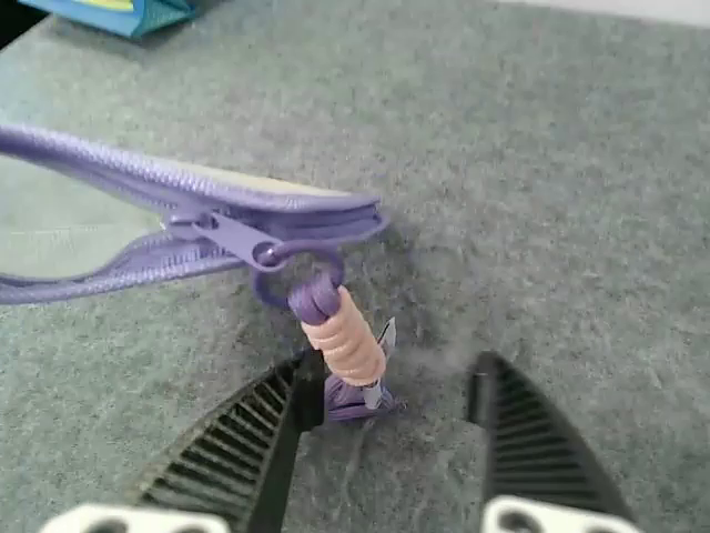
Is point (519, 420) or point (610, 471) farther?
point (610, 471)

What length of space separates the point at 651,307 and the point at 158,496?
0.251 metres

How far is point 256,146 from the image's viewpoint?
37.5cm

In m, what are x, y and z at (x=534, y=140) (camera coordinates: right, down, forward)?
(0.112, -0.084, 0.333)

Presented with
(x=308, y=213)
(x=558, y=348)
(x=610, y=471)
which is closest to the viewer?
(x=308, y=213)

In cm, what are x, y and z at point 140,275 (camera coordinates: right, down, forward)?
(-5.4, 0.2, 11.9)

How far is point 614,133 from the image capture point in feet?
1.067

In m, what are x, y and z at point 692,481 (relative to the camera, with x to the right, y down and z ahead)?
(0.136, 0.089, 0.207)

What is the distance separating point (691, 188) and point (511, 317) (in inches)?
5.38

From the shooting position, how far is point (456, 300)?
274mm

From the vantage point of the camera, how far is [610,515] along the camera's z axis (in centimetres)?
7.5

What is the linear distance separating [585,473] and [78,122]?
0.476 m

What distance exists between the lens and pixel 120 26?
469 mm

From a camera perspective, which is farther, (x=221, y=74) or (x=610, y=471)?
(x=221, y=74)

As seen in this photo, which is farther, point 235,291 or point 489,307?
point 235,291

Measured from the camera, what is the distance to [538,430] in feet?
0.318

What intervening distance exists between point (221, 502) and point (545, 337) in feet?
0.685

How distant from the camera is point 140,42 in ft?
1.620

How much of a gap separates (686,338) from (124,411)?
288 mm

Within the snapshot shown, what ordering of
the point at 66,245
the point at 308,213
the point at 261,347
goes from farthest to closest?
the point at 66,245 > the point at 261,347 > the point at 308,213

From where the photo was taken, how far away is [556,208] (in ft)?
0.979

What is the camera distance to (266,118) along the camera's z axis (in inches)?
15.43

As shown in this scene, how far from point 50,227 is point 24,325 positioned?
8.2 centimetres
